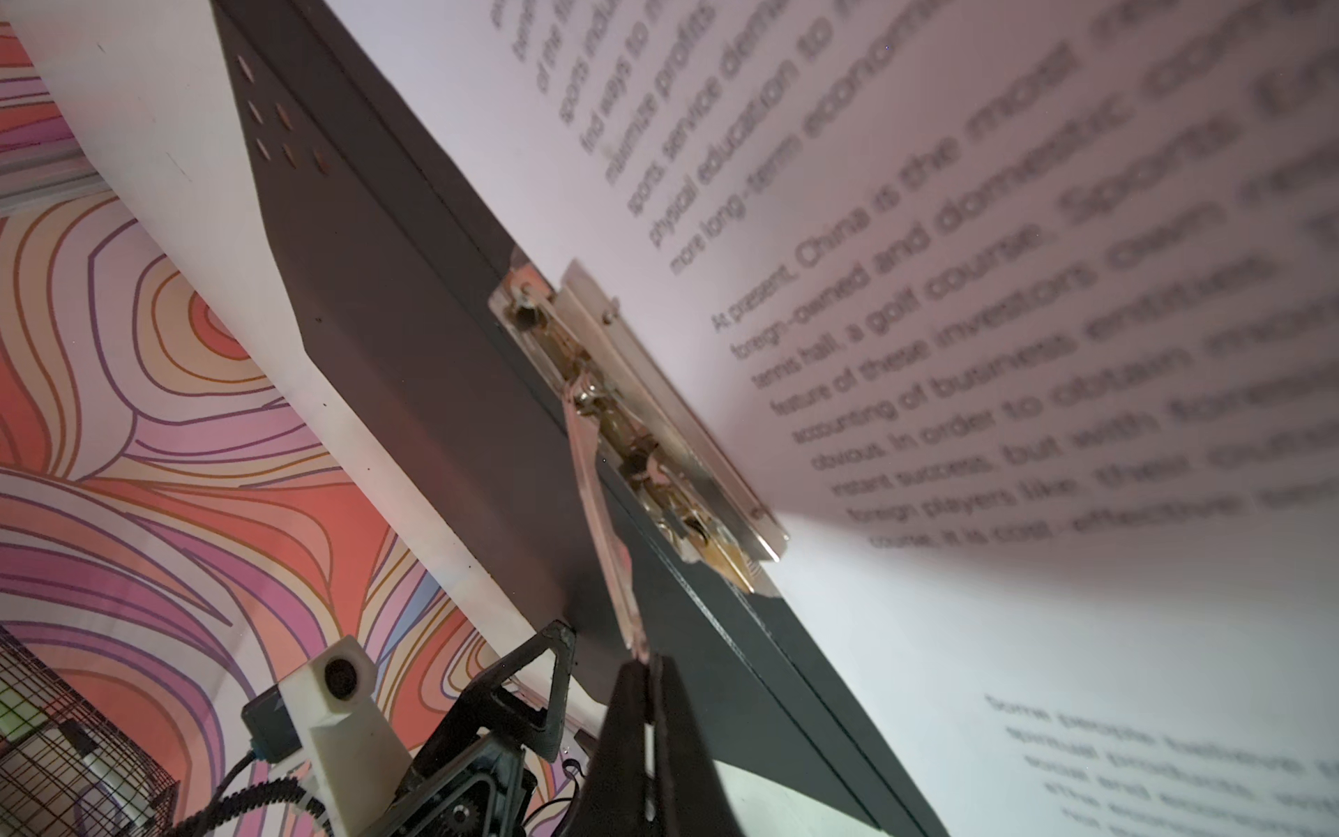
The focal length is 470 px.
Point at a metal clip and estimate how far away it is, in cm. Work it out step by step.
Pixel: (569, 329)
Opposite edges: (502, 284), (705, 562)
Apparent span = √((705 − 502)² + (562 − 284)²) = 344 px
True span ≈ 8.4 cm
Distance from the camera = focal length × true span ÷ apparent span = 470 × 8.4 ÷ 344 = 11.5 cm
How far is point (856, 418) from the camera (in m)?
0.07
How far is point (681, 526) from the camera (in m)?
0.12
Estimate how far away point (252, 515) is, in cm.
54.1
